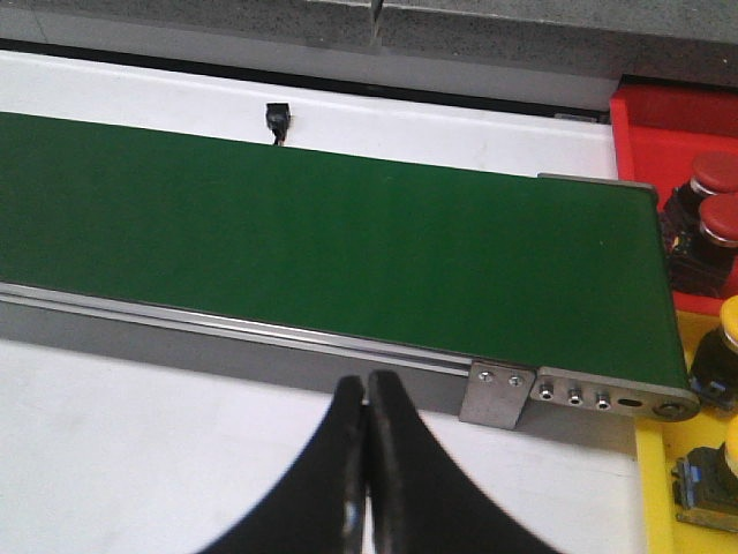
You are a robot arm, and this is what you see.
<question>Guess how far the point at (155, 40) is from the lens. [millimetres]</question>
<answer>581 millimetres</answer>
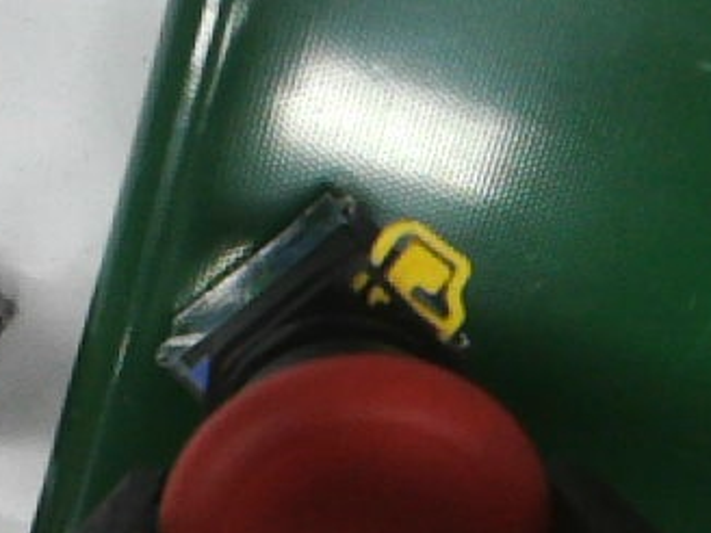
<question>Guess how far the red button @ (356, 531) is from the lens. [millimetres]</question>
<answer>103 millimetres</answer>
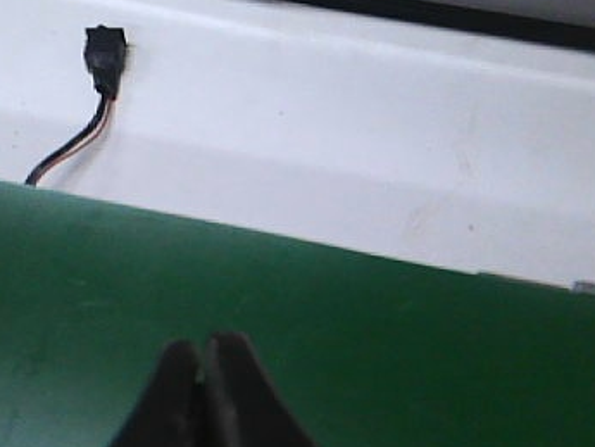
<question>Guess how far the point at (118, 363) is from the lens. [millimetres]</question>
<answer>299 millimetres</answer>
